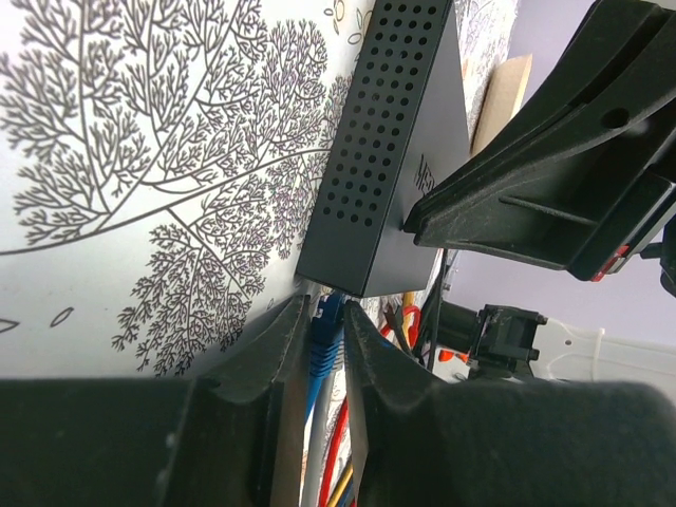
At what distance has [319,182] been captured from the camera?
0.137m

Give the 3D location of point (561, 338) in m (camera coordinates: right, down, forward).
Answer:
(0.274, 0.096, 0.486)

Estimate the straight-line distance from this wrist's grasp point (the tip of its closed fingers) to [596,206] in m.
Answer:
0.118

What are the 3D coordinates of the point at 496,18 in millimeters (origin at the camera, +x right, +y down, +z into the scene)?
(160, -229, 392)

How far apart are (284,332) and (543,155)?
11.2cm

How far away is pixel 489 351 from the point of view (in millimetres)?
513

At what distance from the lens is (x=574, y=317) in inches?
29.74

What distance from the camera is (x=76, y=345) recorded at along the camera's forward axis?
6.9cm

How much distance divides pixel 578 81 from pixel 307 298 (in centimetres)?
13.2

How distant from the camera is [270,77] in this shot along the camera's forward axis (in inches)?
3.81

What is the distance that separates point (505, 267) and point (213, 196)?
794 mm

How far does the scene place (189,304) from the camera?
3.69 inches

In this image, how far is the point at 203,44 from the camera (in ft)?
0.248

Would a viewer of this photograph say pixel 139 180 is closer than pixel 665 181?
Yes

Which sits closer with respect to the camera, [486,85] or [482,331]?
[486,85]

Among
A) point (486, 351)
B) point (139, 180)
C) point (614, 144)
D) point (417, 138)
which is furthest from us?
point (486, 351)

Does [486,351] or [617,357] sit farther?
[486,351]

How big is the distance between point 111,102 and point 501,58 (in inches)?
22.43

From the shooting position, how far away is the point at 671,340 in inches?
26.90

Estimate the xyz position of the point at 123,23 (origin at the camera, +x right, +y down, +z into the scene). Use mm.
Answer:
(-31, -34, 60)

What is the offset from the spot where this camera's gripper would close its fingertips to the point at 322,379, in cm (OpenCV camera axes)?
(-0.1, 2.9, 0.9)

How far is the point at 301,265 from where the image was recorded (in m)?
0.141

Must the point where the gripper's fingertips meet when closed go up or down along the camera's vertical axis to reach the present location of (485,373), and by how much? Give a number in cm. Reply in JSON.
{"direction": "down", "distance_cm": 12.9}

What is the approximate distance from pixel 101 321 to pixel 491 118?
0.488 metres

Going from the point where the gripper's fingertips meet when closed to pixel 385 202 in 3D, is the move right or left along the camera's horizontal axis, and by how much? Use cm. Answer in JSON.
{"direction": "right", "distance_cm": 1.9}

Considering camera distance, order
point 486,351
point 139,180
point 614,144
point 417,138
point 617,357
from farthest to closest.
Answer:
1. point 486,351
2. point 617,357
3. point 614,144
4. point 417,138
5. point 139,180

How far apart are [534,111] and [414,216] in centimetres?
6.4
